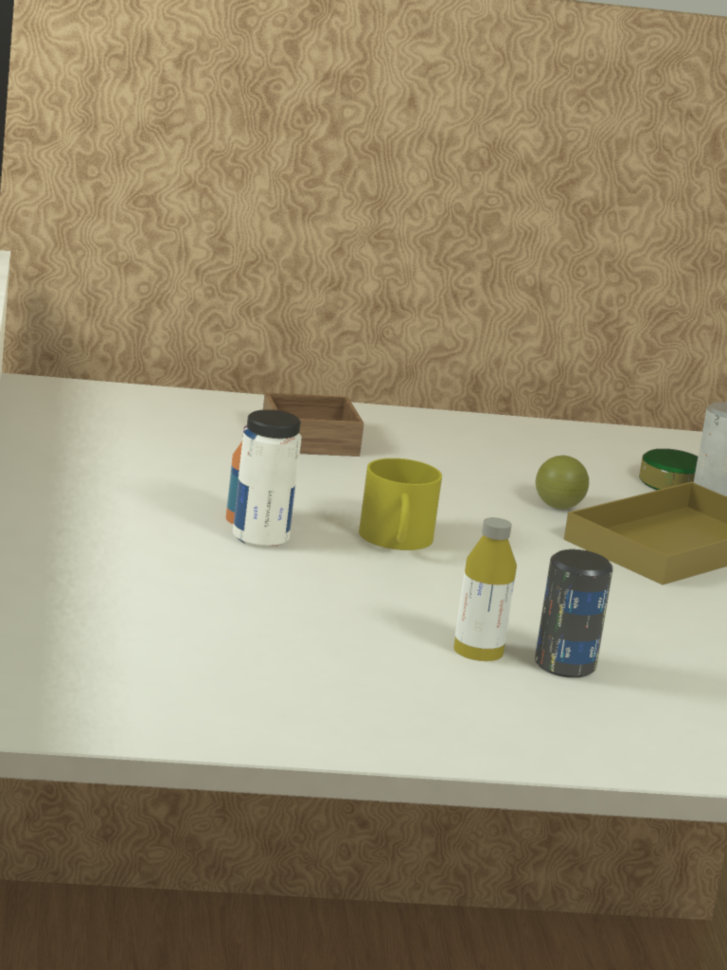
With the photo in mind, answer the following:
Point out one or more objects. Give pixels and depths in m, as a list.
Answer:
- tray (657, 531): 3.034 m
- can (667, 468): 3.170 m

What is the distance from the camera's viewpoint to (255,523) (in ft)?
9.253

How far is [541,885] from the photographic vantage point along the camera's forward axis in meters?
3.761

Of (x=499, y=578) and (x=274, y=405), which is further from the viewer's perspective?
(x=274, y=405)

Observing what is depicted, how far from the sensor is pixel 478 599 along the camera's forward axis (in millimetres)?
2587

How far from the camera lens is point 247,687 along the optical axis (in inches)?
97.60

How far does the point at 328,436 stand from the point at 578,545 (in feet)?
1.247

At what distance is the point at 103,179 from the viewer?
3.312m

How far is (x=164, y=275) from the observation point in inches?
132.54

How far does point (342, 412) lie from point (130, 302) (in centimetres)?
35.1

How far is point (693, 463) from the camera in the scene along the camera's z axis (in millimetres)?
3195

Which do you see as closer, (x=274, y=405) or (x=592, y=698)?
(x=592, y=698)

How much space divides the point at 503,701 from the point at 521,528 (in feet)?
1.665

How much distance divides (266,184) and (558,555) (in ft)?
3.118

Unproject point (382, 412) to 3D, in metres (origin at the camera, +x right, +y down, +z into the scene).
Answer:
(0.026, -0.098, 3.350)

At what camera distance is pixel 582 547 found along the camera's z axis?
9.703ft

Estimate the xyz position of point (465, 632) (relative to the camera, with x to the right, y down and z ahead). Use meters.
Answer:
(0.107, 0.155, 2.606)

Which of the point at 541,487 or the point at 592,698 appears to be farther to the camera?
the point at 541,487
